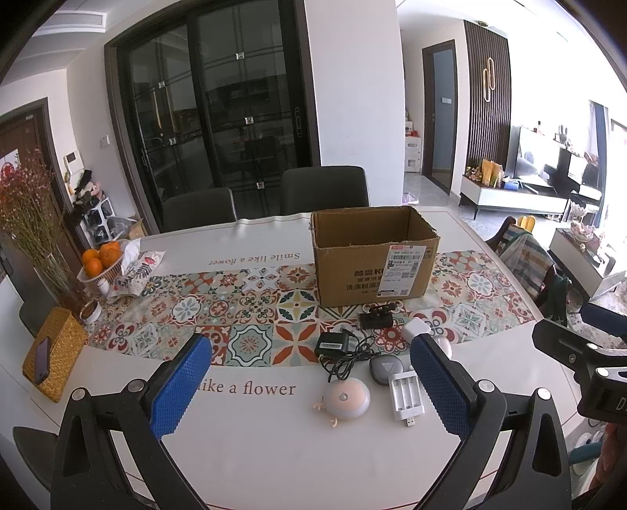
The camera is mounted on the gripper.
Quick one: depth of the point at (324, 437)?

295 mm.

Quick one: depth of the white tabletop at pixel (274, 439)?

295 mm.

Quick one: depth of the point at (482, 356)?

352 mm.

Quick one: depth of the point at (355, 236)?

557 mm.

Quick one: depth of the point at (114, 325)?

491 mm.

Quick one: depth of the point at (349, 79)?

1169 mm.

